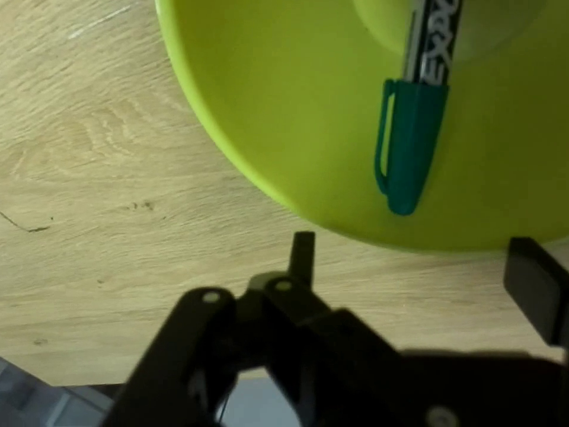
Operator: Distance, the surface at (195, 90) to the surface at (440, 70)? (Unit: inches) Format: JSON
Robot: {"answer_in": 3.1}
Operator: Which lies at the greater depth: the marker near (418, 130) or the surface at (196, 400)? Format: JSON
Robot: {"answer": "marker near (418, 130)"}
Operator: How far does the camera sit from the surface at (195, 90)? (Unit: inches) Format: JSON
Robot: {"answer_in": 5.1}
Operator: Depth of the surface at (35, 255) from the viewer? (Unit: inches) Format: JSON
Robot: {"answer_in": 15.6}
